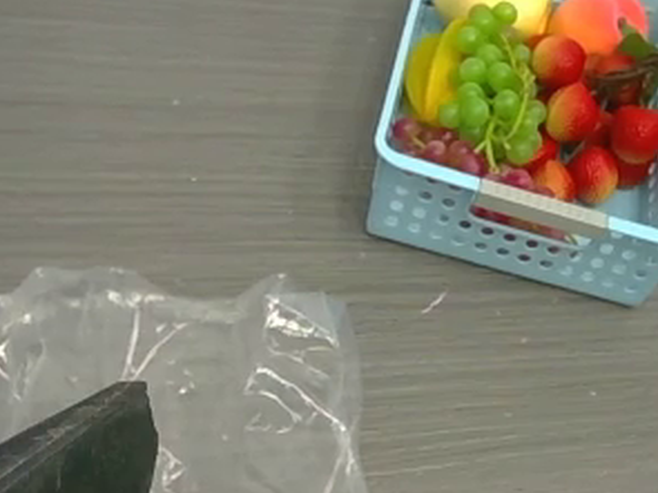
The camera is separated from the surface at 293,148 by sixty-two centimetres.
Depth-wise, of the basket located at 534,239 and the flat bag located at 199,436, the nearer is the flat bag.
The camera's distance to the surface at 34,271 comes out to forty-eight centimetres.
The estimated distance from the basket located at 534,239 to the flat bag located at 199,436 is twenty-three centimetres.
The estimated depth of the surface at 563,333 from the camera is fifty-five centimetres.
In this image, the depth of the surface at 447,373 is roughly fifty-two centimetres.
